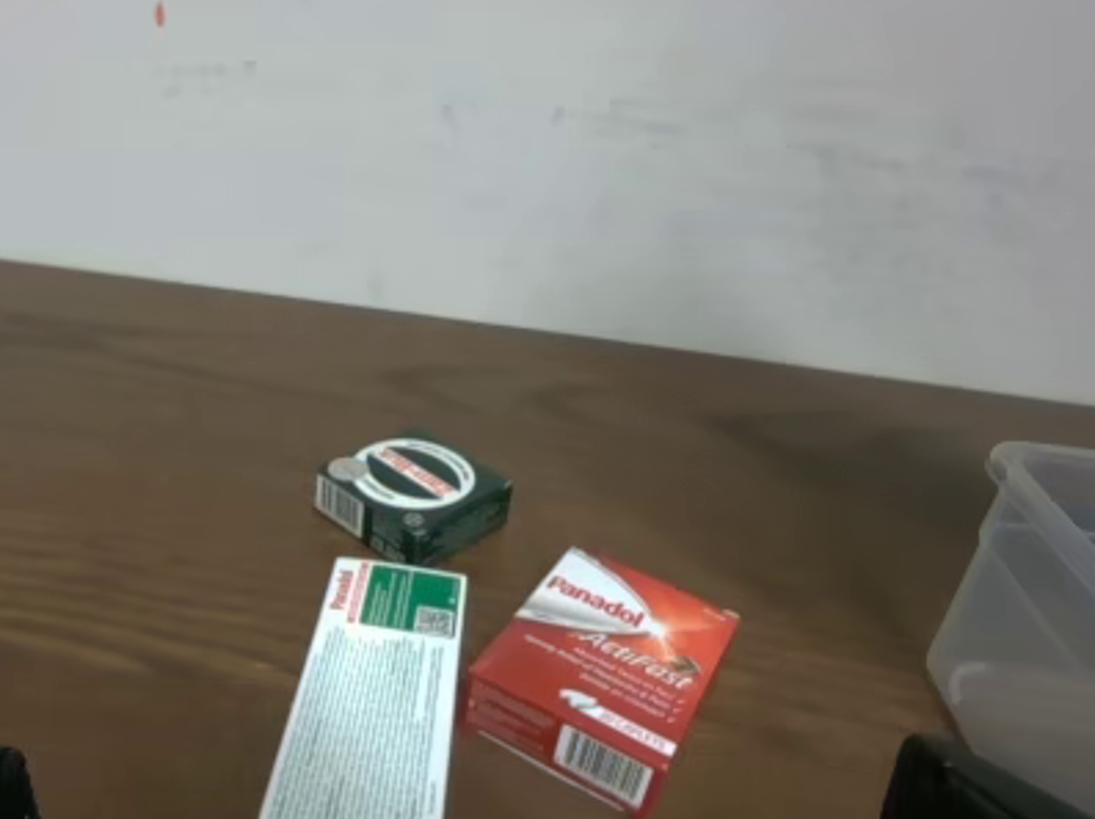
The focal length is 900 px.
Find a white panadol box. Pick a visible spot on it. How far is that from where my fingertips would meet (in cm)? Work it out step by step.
Where the fingertips would meet: pixel (431, 789), depth ~ 9.5 cm
White panadol box: pixel (357, 787), depth ~ 25.7 cm
Ahead = object depth - fingertip depth = 25.7 - 9.5 = 16.2 cm
Right of the fingertips ~ -2.3 cm
Down from the fingertips ~ 5.7 cm
Distance = sqrt(ahead**2 + right**2 + down**2) = sqrt(16.2**2 + (-2.3)**2 + 5.7**2) = 17.3 cm
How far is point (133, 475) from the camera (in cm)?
41.4
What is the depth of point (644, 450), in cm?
48.9
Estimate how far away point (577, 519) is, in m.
0.427
